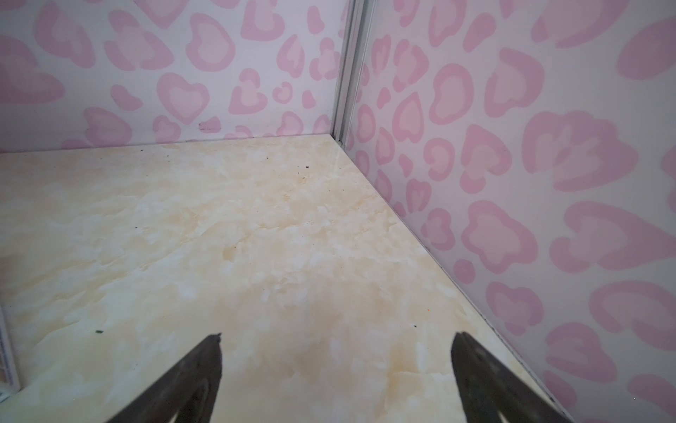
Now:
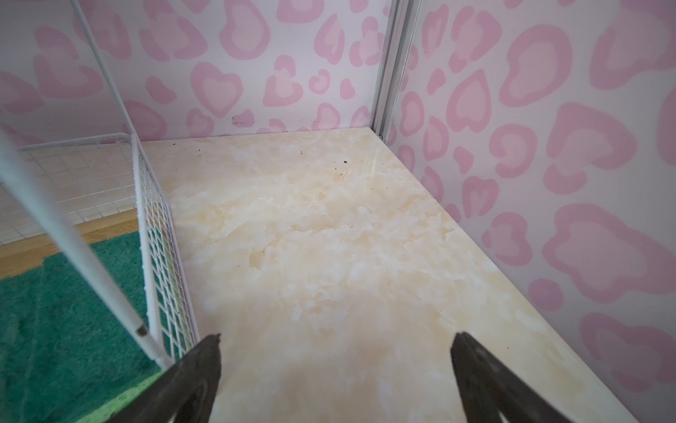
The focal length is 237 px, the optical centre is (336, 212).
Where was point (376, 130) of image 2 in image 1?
[336, 136]
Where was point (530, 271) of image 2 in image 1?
[453, 254]
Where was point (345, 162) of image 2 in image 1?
[307, 167]
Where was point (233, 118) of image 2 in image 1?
[200, 125]
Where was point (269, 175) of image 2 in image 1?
[238, 179]
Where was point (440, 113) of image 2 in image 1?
[388, 125]
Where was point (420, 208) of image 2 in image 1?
[370, 206]
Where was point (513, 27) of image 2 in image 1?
[436, 62]
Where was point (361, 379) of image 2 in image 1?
[317, 339]
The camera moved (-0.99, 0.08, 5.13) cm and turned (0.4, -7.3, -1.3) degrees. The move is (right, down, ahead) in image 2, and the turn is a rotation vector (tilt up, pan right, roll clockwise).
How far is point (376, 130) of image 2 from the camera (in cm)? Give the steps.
Same point in image 1: (336, 136)
Lens distortion: small
Without the rotation = (336, 136) rotated by (-0.4, 7.3, 1.3) degrees = (368, 138)
Parallax in x = 368 - 376 = -8 px, too small to triangulate
Depth ~ 49.3 cm
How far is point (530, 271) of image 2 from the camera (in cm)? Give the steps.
Same point in image 1: (453, 254)
Lens distortion: small
Without the rotation = (453, 254) rotated by (-0.4, 7.3, 1.3) degrees = (492, 262)
Parallax in x = 492 - 530 = -38 px
Pixels from centre = 492 - 336 = 156 px
Depth = (focal length * move right - pixels from centre * move ahead) / parallax = (237 * (-0.99) - 156 * 5.13) / (-38) = (-234.63 - 800.28) / (-38) = -1034.91 / (-38) = 27.2 cm
